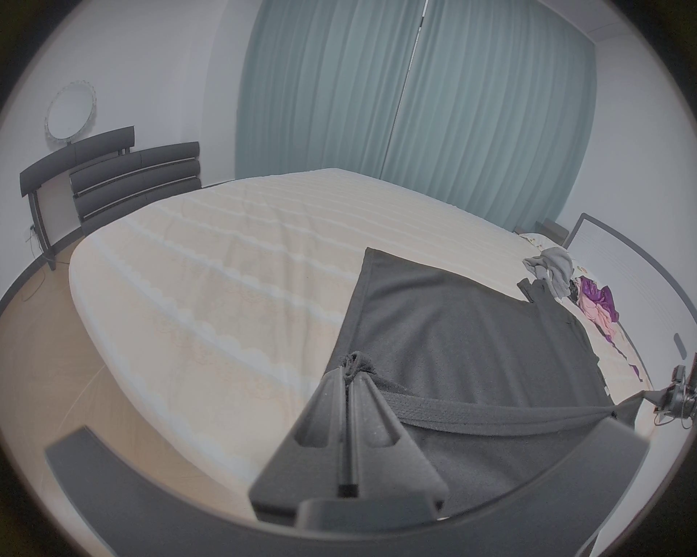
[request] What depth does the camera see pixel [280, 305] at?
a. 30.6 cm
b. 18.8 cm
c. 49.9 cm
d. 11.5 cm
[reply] b
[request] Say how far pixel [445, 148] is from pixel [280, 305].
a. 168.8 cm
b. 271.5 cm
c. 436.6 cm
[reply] a
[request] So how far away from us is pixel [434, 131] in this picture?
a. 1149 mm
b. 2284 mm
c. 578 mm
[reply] a
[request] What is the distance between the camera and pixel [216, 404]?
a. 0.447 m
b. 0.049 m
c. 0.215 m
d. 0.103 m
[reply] d
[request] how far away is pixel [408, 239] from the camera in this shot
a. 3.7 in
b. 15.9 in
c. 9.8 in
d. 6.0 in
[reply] b
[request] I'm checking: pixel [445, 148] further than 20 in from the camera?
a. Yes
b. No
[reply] a
